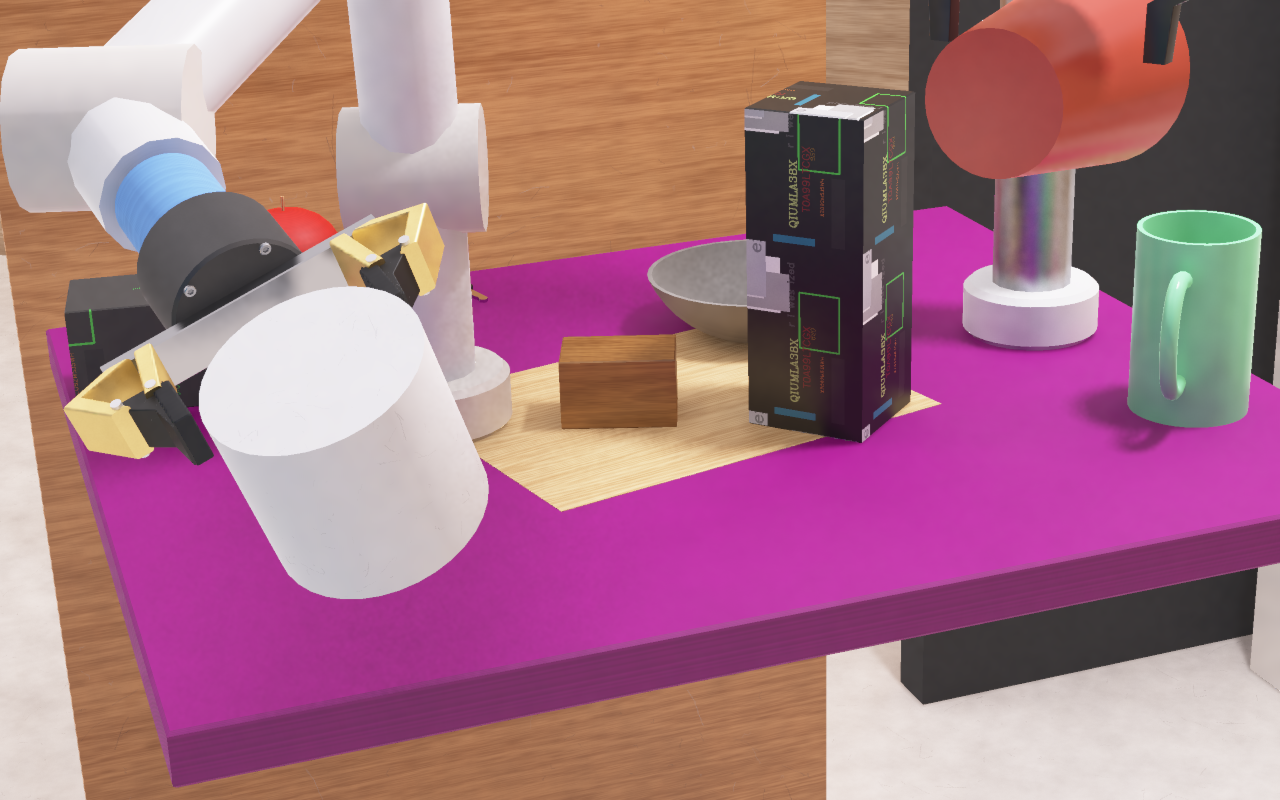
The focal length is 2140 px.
more distant of the cup at x=1053, y=88 / the mug at x=1193, y=317: the mug
the block at x=618, y=381 camera depth: 1.3 m
distance from camera to the box at x=829, y=257: 1.2 m
